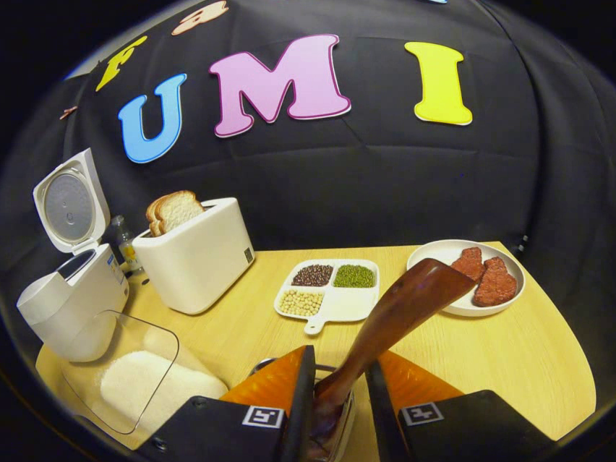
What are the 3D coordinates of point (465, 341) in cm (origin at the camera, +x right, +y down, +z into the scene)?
(18.1, 14.6, 19.4)

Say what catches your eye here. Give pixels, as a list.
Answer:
- holder (335, 421)

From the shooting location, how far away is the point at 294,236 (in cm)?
59.7

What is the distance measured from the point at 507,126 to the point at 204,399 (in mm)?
741

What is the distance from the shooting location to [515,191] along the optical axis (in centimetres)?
42.4

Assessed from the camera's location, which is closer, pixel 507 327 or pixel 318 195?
pixel 507 327

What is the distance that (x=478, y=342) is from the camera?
0.604 ft

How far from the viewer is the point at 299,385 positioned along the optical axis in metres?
0.090

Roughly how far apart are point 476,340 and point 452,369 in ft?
0.184

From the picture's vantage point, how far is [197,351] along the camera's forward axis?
0.870 ft

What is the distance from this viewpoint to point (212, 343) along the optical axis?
279 millimetres

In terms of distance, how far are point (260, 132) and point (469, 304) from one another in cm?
57.6

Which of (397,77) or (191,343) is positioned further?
(397,77)

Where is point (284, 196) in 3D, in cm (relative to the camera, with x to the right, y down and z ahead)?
(-5.9, -9.7, 56.1)

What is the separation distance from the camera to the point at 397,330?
8.1cm

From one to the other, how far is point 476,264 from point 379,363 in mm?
304

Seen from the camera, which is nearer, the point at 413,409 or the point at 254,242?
the point at 413,409

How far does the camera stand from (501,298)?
21.5 centimetres
